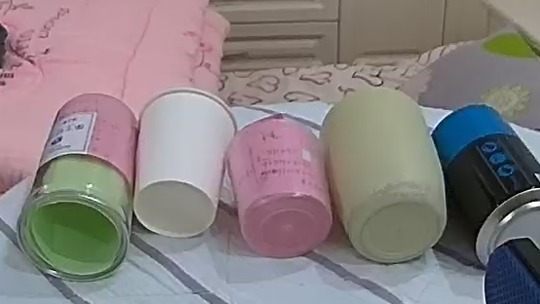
If we keep only the pixel columns to the left of the white paper cup seen at <184, 126>'s center, is the pink cup seen at <276, 157>'s center kept?
A: yes B: no
=> B
Moving from the pink cup seen at <276, 157> to the white paper cup seen at <184, 126>, does the horizontal pixel coordinate increase?
A: yes B: no
=> B
